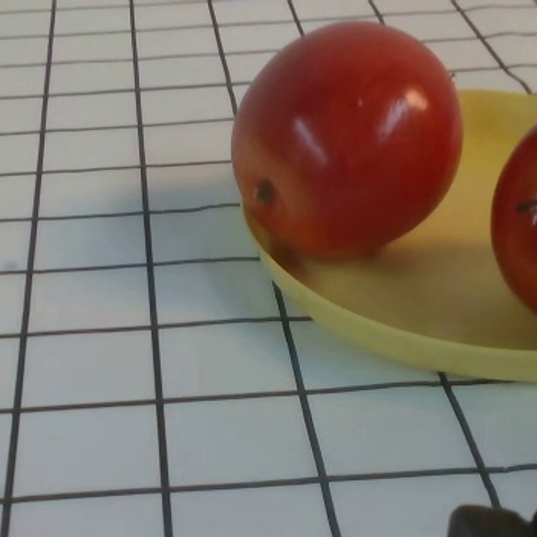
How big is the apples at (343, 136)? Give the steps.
Real size ≈ 7.9 cm
Opposite edges: (269, 62), (425, 218)
Size in pixels = sqrt((425 - 269)^2 + (218 - 62)^2) = 221 px
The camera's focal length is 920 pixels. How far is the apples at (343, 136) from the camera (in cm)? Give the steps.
Depth = focal length * real size / size in pixels = 920 * 7.9 / 221 = 32.9 cm
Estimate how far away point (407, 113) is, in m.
0.31
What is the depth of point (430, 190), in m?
0.33
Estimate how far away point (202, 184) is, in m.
0.41
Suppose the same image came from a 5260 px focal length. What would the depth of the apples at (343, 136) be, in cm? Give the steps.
Depth = focal length * real size / size in pixels = 5260 * 7.9 / 221 = 188.0 cm
